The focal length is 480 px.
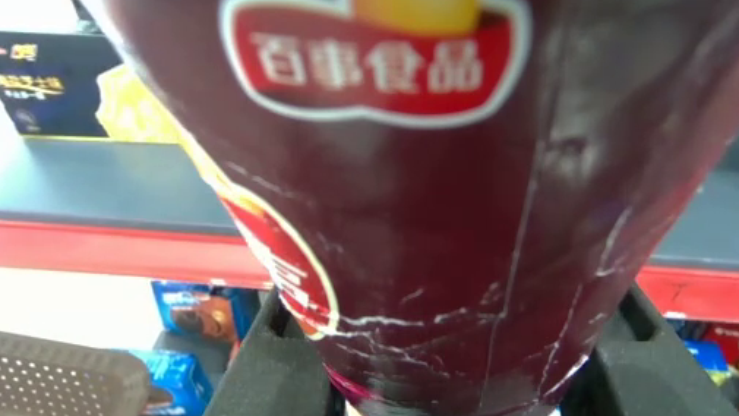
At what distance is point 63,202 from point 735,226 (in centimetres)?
53.9

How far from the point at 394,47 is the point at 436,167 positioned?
1.1cm

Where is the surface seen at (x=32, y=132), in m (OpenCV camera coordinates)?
(-0.302, -0.067, 0.459)

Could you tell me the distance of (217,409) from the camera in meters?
0.075

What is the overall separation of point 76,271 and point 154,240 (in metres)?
0.076

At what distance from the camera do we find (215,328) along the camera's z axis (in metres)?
0.701

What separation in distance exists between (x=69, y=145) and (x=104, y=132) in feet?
0.105

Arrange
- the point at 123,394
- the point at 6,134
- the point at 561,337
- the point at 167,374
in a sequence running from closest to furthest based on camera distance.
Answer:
the point at 561,337, the point at 123,394, the point at 6,134, the point at 167,374

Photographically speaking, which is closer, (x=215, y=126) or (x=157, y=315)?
(x=215, y=126)

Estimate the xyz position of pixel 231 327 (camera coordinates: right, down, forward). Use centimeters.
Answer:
(-19.0, 16.6, 68.4)

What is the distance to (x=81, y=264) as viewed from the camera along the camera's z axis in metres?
0.388

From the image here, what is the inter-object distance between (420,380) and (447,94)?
0.047 metres

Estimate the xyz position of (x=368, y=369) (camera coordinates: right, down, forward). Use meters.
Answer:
(0.000, 0.024, 0.070)

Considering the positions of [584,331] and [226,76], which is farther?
[584,331]

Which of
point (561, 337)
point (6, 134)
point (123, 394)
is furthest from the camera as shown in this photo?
point (6, 134)

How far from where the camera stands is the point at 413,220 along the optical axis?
0.147ft

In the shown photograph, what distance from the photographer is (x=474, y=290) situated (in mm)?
52

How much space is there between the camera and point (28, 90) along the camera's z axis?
1.424 ft

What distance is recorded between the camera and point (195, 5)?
3.5cm

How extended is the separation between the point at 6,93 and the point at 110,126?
0.086 meters

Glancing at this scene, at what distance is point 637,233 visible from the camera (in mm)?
49

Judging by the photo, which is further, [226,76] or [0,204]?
[0,204]

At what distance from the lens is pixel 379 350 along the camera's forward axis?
0.065m
